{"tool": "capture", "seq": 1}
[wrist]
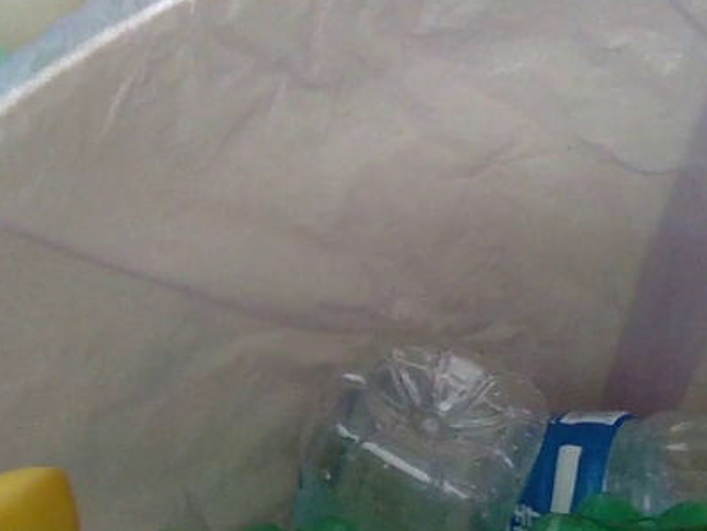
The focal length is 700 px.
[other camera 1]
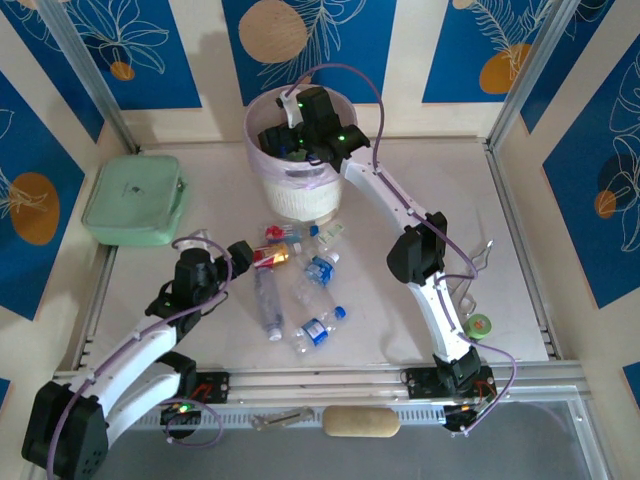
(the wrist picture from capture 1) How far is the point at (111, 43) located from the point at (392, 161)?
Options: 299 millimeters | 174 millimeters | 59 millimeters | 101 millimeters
59 millimeters
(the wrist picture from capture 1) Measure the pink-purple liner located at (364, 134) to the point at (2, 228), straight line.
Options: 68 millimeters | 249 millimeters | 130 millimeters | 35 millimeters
68 millimeters
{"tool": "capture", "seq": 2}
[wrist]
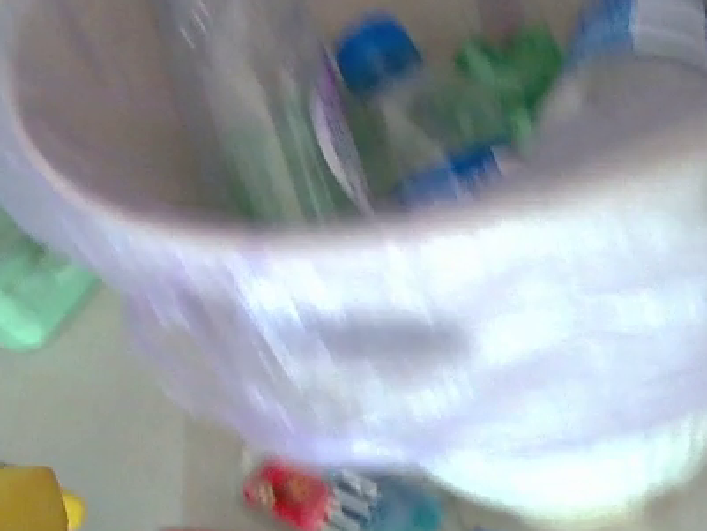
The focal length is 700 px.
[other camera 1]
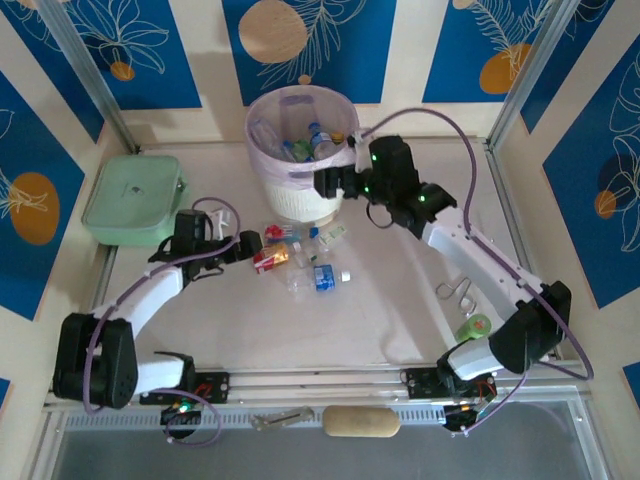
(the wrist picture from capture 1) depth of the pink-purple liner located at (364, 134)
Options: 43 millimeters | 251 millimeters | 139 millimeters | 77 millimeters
139 millimeters
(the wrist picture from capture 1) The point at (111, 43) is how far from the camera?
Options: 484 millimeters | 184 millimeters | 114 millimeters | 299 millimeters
114 millimeters
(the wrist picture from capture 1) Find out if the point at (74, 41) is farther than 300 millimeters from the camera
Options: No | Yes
No
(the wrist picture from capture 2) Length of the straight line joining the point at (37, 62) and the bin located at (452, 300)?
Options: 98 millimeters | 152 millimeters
152 millimeters
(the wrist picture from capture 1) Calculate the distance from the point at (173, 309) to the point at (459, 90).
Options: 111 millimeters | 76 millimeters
76 millimeters
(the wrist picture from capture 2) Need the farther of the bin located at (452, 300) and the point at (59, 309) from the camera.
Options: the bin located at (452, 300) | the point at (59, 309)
the point at (59, 309)
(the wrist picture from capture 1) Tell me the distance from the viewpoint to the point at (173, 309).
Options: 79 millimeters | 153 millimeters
153 millimeters
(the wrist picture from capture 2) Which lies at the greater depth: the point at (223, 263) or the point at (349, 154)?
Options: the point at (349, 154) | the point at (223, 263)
the point at (349, 154)
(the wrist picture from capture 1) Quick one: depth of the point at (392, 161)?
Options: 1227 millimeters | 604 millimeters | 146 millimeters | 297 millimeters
146 millimeters
